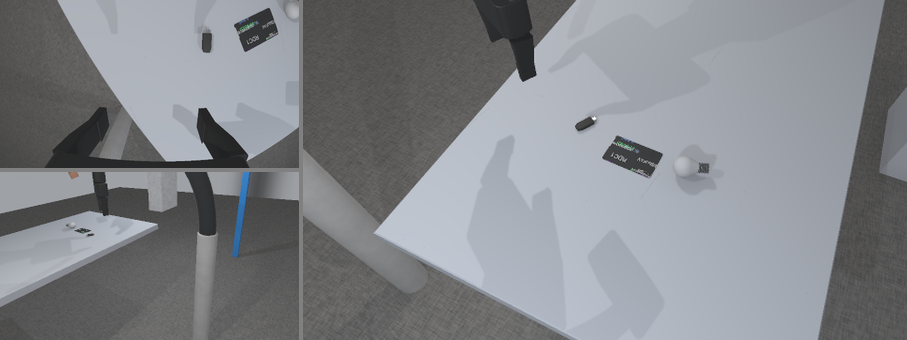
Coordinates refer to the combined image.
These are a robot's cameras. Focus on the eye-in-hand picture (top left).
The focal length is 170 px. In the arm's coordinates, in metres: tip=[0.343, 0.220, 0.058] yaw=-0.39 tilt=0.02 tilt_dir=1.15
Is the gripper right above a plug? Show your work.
Plug: at (206, 41)
Going straight down, the gripper lands at: (155, 81)
Gap right in the picture ≈ 0.082 m
Gap up in the picture ≈ 0.071 m
Picture right, in the arm's axes = (cos(yaw), sin(yaw)) = (cos(-0.39), sin(-0.39)) = (0.925, -0.380)
Picture up, in the arm's axes = (-sin(yaw), cos(yaw)) = (0.380, 0.925)
Move = gap right * picture right + gap up * picture up = 0.082 * (0.925, -0.380) + 0.071 * (0.380, 0.925) = (0.103, 0.035) m
Target = tip + move = (0.343, 0.220) + (0.103, 0.035) = (0.446, 0.255) m
Distance to move = sqrt(0.103^2 + 0.035^2) = 0.109 m
Lined up (within 0.02 m)? 0.109 >= 0.02, so no
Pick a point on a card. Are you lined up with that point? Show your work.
Card: at (256, 29)
Going straight down, the gripper lands at: (155, 81)
Gap right in the picture ≈ 0.180 m
Gap up in the picture ≈ 0.099 m
Picture right, in the arm's axes = (cos(yaw), sin(yaw)) = (cos(-0.39), sin(-0.39)) = (0.925, -0.380)
Picture up, in the arm's axes = (-sin(yaw), cos(yaw)) = (0.380, 0.925)
Move = gap right * picture right + gap up * picture up = 0.180 * (0.925, -0.380) + 0.099 * (0.380, 0.925) = (0.204, 0.023) m
Target = tip + move = (0.343, 0.220) + (0.204, 0.023) = (0.547, 0.243) m
Distance to move = sqrt(0.204^2 + 0.023^2) = 0.205 m
Lined up (within 0.02 m)? 0.205 >= 0.02, so no
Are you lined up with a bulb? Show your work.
Bulb: at (294, 7)
Going straight down, the gripper lands at: (155, 81)
Gap right in the picture ≈ 0.244 m
Gap up in the picture ≈ 0.148 m
Picture right, in the arm's axes = (cos(yaw), sin(yaw)) = (cos(-0.39), sin(-0.39)) = (0.925, -0.380)
Picture up, in the arm's axes = (-sin(yaw), cos(yaw)) = (0.380, 0.925)
Move = gap right * picture right + gap up * picture up = 0.244 * (0.925, -0.380) + 0.148 * (0.380, 0.925) = (0.282, 0.044) m
Target = tip + move = (0.343, 0.220) + (0.282, 0.044) = (0.625, 0.264) m
Distance to move = sqrt(0.282^2 + 0.044^2) = 0.285 m
Lined up (within 0.02 m)? 0.285 >= 0.02, so no
